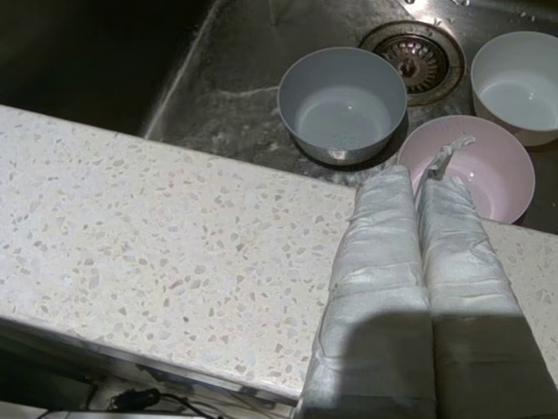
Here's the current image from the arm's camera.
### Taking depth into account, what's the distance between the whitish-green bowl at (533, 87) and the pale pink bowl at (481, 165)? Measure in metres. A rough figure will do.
0.12

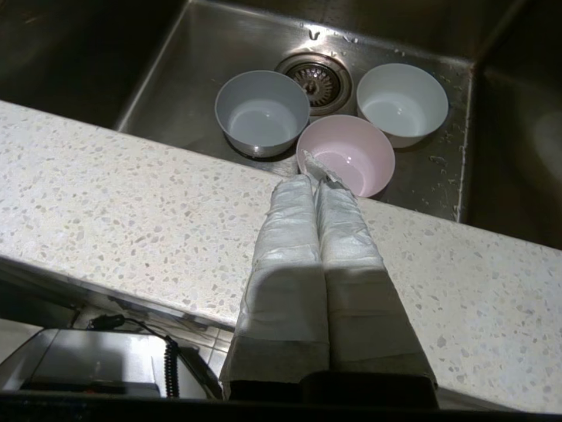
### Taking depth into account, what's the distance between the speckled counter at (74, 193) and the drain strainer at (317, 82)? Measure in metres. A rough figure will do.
0.41

